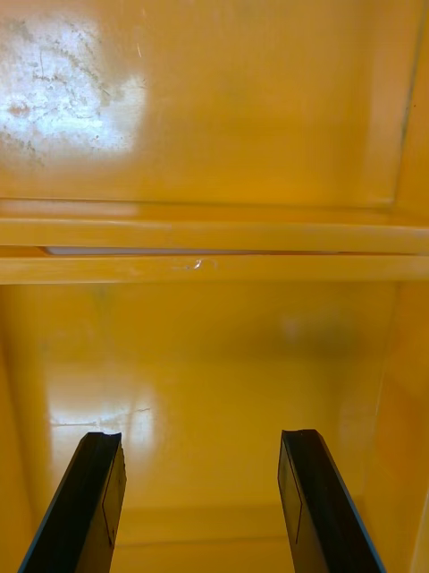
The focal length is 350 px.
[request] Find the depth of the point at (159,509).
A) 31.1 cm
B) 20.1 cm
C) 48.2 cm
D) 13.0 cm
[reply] A) 31.1 cm
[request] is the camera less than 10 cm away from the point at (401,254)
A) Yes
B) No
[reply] B) No
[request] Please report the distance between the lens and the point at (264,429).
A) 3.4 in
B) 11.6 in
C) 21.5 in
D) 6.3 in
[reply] B) 11.6 in
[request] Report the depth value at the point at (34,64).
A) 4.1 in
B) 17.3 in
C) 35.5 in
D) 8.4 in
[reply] D) 8.4 in
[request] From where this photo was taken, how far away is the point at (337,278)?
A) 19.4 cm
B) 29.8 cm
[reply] A) 19.4 cm
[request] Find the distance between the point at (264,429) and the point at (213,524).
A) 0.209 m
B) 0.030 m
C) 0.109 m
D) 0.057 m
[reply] C) 0.109 m
